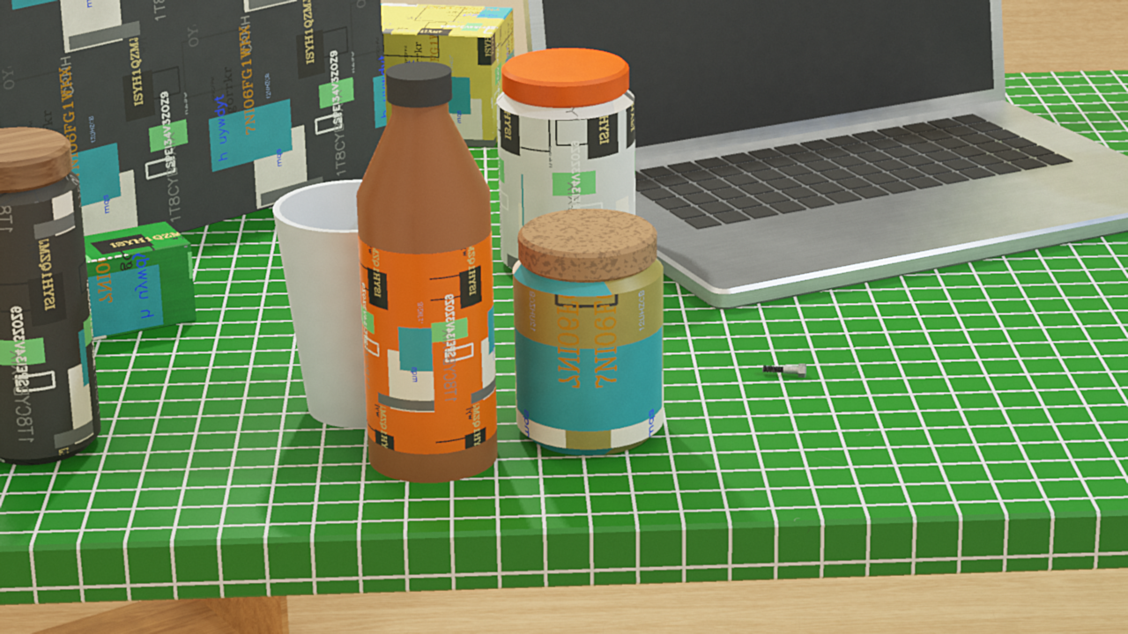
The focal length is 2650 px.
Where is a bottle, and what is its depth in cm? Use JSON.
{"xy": [426, 290], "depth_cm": 121.2}
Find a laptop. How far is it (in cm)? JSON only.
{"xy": [834, 141], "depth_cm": 168.2}
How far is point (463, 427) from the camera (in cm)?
124.2
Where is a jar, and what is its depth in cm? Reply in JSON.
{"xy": [563, 137], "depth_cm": 145.1}
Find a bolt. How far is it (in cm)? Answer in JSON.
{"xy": [787, 370], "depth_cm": 135.9}
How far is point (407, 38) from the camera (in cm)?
170.6
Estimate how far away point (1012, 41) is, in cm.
505.8
